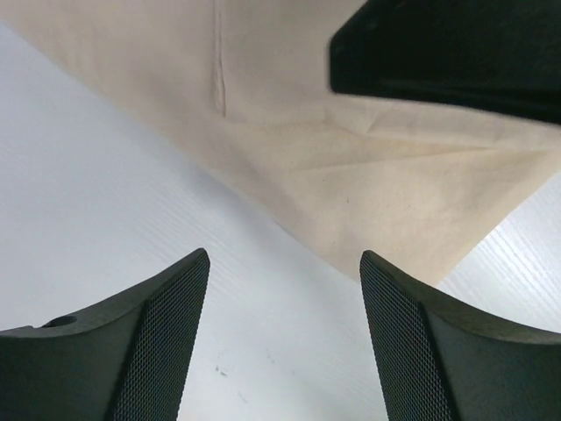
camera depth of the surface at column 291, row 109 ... 18.1 cm.
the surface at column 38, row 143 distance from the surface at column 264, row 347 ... 22.1 cm.
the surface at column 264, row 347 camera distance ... 28.7 cm.
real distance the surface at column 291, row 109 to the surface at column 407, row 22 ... 11.9 cm.
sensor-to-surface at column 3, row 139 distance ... 20.7 cm.
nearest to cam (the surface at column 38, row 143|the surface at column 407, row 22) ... The surface at column 407, row 22.
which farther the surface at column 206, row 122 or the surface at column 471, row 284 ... The surface at column 471, row 284.
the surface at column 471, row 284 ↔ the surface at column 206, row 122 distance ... 24.7 cm.
